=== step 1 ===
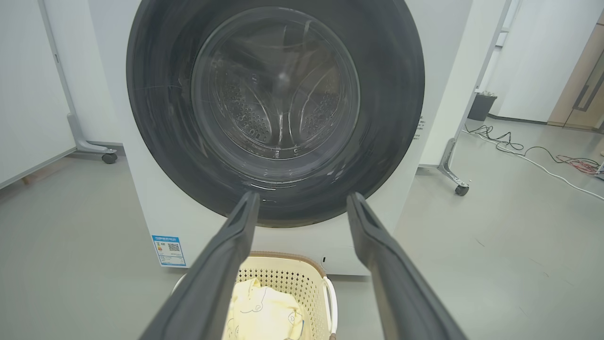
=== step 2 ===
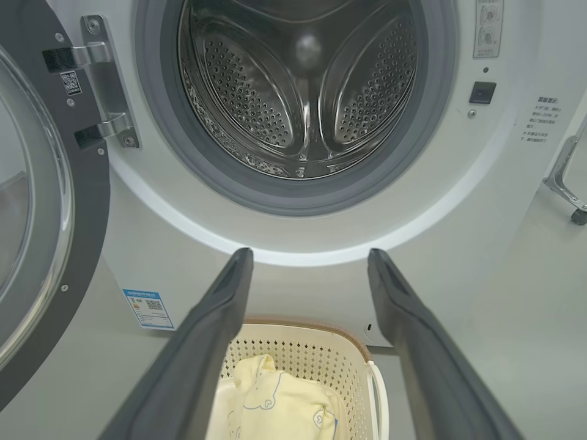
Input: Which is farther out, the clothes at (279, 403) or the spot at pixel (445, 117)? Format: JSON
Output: {"value": "clothes at (279, 403)"}
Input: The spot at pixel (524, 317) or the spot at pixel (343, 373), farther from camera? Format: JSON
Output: {"value": "spot at pixel (524, 317)"}
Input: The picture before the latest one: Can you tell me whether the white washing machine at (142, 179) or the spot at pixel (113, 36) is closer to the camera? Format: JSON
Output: {"value": "spot at pixel (113, 36)"}
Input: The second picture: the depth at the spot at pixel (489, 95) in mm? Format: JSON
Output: {"value_mm": 290}
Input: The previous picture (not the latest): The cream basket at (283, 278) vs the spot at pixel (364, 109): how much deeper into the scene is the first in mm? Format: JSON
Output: {"value_mm": 132}
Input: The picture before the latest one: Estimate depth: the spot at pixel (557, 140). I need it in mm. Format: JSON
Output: {"value_mm": 2175}
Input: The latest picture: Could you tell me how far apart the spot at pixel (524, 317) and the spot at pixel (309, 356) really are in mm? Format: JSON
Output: {"value_mm": 507}
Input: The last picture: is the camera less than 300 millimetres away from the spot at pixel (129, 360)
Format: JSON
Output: {"value": false}
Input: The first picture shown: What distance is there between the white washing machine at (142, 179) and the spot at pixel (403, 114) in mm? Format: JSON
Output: {"value_mm": 522}
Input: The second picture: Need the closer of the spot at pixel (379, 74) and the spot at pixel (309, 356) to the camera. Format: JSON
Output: {"value": "spot at pixel (309, 356)"}
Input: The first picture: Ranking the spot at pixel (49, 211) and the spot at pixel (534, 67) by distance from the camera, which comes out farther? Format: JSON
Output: {"value": "spot at pixel (534, 67)"}
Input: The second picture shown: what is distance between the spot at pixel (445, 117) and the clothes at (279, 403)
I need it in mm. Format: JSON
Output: {"value_mm": 406}
